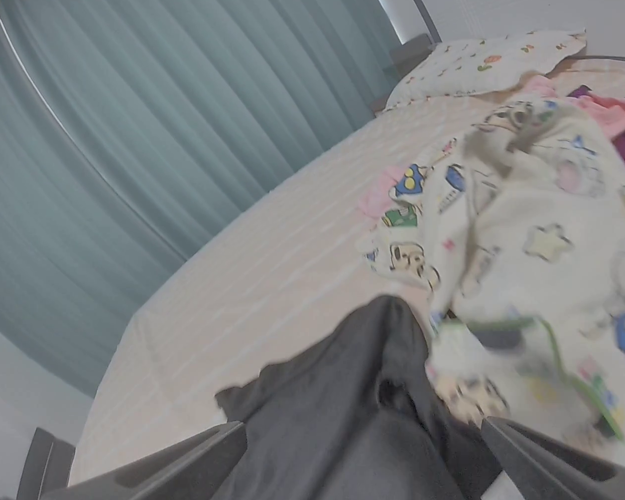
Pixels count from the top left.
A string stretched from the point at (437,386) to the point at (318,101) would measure 148.6cm.
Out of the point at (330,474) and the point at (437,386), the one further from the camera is the point at (330,474).
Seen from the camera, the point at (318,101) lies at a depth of 131.9cm.
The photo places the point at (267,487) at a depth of 15.2cm.
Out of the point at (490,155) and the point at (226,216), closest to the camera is the point at (490,155).
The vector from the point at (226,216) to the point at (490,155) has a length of 144.3cm.
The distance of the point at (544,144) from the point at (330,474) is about 27.0cm.
